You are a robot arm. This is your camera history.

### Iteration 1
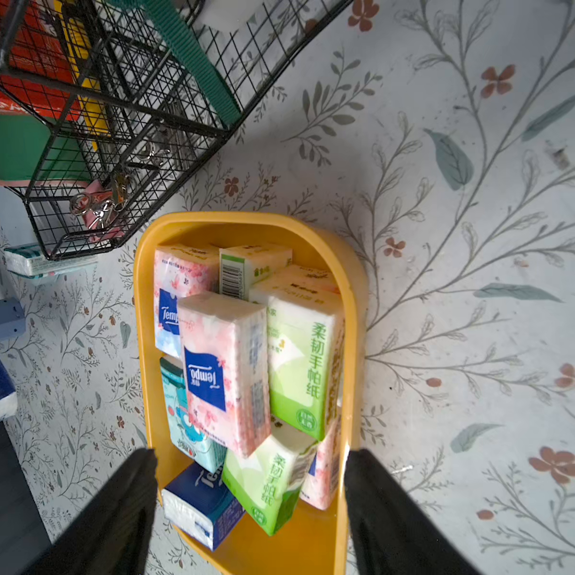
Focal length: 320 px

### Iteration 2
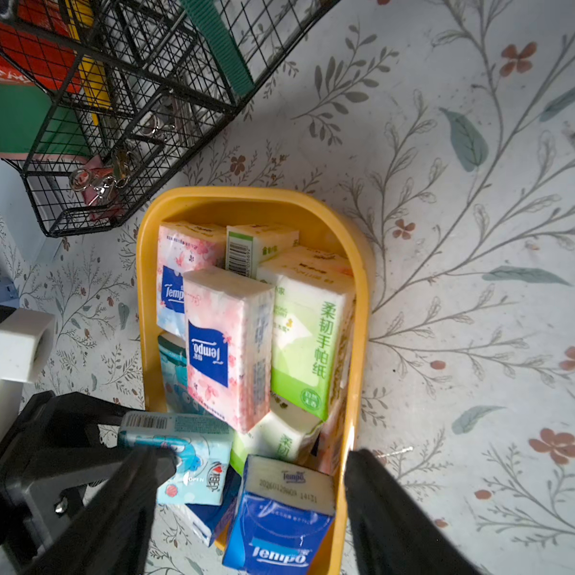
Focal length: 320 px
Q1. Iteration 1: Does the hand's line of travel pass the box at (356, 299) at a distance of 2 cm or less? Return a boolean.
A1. false

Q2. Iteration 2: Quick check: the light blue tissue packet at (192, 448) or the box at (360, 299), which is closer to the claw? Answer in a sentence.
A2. In the comparison of the light blue tissue packet at (192, 448) and the box at (360, 299), the gripper's nearest is the box.

